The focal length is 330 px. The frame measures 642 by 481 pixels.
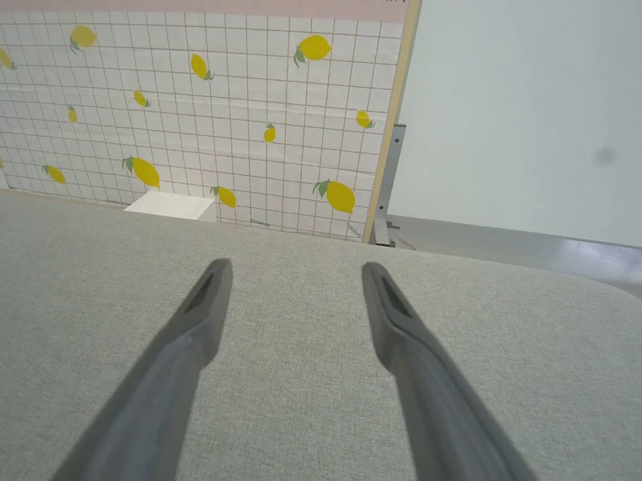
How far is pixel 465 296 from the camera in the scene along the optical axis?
37.2cm

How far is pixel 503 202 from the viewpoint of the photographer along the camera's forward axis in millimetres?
1081

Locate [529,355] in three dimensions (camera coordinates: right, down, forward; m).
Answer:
(0.183, 0.102, 0.308)

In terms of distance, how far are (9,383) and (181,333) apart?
254 millimetres

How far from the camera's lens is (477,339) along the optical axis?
0.316 metres

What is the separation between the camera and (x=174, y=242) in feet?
1.276

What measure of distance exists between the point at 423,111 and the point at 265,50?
471 mm

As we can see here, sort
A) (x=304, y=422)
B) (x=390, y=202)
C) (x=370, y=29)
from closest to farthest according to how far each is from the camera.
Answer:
(x=304, y=422) < (x=370, y=29) < (x=390, y=202)

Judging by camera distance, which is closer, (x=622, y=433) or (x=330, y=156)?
(x=622, y=433)

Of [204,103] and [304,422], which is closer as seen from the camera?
[304,422]

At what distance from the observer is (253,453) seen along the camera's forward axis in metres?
0.203

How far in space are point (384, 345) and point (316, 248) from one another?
1.081ft

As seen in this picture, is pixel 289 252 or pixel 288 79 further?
pixel 288 79

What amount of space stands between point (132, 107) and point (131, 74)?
0.283 ft

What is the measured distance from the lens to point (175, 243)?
389 millimetres

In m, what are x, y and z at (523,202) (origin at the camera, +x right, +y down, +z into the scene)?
(0.617, -0.118, 1.073)

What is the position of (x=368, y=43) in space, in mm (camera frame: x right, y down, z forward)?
(103, -434, 733)

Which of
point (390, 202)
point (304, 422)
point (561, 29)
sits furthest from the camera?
point (390, 202)

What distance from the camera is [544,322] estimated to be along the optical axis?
35.2cm

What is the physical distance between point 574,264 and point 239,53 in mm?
1223

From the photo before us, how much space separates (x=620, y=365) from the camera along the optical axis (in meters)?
0.317

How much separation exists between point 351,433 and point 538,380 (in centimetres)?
17.1

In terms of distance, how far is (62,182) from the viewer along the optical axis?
1019 mm
